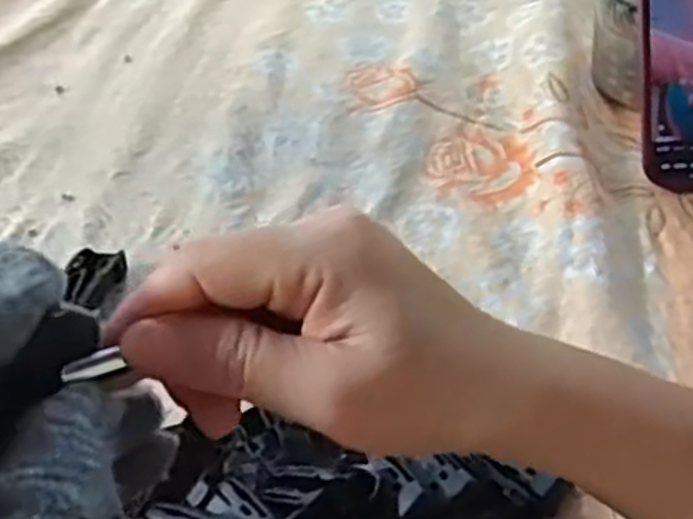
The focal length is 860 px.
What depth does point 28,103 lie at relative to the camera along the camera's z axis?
0.586 meters

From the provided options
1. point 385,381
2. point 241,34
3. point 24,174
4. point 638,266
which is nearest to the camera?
point 385,381

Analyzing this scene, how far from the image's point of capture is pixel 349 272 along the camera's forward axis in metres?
0.231

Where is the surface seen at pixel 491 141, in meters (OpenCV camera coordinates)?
(0.086, -0.070, 0.503)

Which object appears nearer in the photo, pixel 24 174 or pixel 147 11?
pixel 24 174

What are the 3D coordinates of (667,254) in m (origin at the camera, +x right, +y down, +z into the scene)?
(0.164, -0.002, 0.420)

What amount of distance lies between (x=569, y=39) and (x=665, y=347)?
0.245 m

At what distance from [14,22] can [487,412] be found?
1.736 feet

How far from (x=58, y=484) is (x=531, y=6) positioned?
1.534 ft

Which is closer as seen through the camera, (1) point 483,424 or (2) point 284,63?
(1) point 483,424

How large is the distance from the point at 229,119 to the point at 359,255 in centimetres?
33.0

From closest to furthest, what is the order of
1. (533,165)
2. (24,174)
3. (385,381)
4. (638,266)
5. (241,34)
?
(385,381), (638,266), (533,165), (24,174), (241,34)

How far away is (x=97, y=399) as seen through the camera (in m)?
0.232

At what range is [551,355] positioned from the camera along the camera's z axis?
0.825 feet

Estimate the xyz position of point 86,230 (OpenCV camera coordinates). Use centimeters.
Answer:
(-12.5, -1.6, 49.2)

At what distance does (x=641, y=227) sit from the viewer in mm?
435

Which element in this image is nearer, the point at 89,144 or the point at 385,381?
the point at 385,381

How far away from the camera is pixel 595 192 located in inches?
17.40

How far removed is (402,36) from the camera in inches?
23.33

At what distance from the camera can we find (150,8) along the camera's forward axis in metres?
0.649

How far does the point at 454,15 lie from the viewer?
60.5 cm

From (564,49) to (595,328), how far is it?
219 mm
